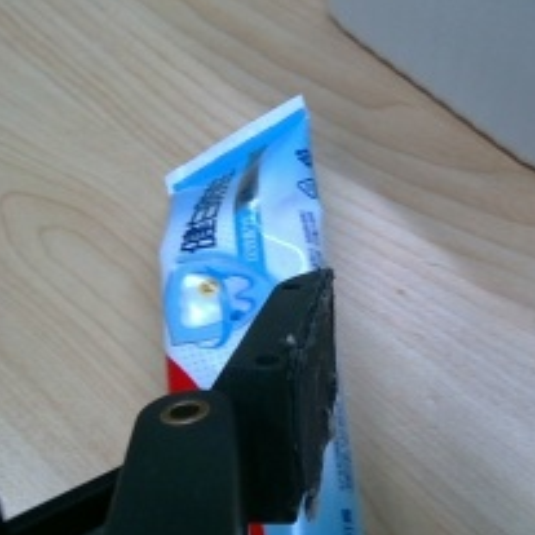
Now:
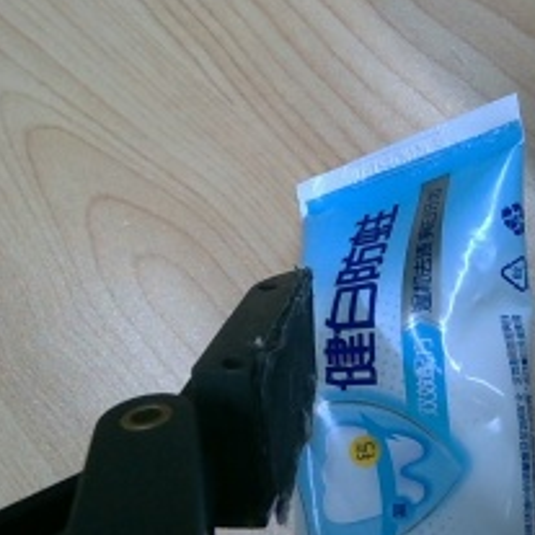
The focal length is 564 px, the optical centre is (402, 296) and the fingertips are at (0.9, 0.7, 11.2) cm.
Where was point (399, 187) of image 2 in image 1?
[234, 160]
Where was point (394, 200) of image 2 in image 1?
[231, 168]
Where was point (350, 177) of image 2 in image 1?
[202, 162]
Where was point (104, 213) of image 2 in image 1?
[14, 203]
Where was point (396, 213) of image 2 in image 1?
[232, 172]
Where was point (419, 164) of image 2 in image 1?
[246, 144]
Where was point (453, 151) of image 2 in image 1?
[267, 131]
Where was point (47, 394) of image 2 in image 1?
out of view
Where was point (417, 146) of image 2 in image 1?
[244, 133]
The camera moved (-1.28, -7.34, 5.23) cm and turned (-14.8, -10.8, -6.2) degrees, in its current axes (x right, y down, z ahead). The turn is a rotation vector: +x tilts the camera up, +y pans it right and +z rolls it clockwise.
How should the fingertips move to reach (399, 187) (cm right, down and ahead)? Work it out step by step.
In image 1: (234, 160)
Lens distortion: small
With the camera's turn undone = (234, 160) rotated by (14.8, 10.8, 6.2) degrees = (358, -13)
Shift in y = -13 - 187 = -200 px
Pixels from centre = -13 - 296 = -309 px
Depth = (focal length · move down - pixels from centre · move ahead) / shift = (564 · (-7.34) - (-309) · 5.23) / (-200) = (-4139.76 - (-1616.07)) / (-200) = -2523.69 / (-200) = 12.6 cm
Right of the camera = (x - centre x) · depth / focal length = (399 - 402) · 12.6 / 564 = -0.1 cm
Down from the camera = (y - centre y) · depth / focal length = (187 - 296) · 12.6 / 564 = -2.4 cm
From the fingertips = (right, down, depth) - fingertips = (-0.1, -2.4, 12.6) - (0.9, 0.7, 11.2) = (-1.0, -3.1, 1.4) cm
If I closed now, would that point be between the fingertips? no
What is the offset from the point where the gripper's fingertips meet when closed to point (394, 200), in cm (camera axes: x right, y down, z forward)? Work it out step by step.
In image 1: (231, 168)
Lens distortion: small
With the camera's turn undone = (231, 168) rotated by (14.8, 10.8, 6.2) degrees = (355, -4)
Shift in y = -4 - 200 = -204 px
Pixels from centre = -4 - 296 = -300 px
Depth = (focal length · move down - pixels from centre · move ahead) / shift = (564 · (-7.34) - (-300) · 5.23) / (-204) = (-4139.76 - (-1569)) / (-204) = -2570.76 / (-204) = 12.6 cm
Right of the camera = (x - centre x) · depth / focal length = (394 - 402) · 12.6 / 564 = -0.2 cm
Down from the camera = (y - centre y) · depth / focal length = (200 - 296) · 12.6 / 564 = -2.1 cm
From the fingertips = (right, down, depth) - fingertips = (-0.2, -2.1, 12.6) - (0.9, 0.7, 11.2) = (-1.1, -2.8, 1.4) cm
If I closed now, would that point be between the fingertips? no
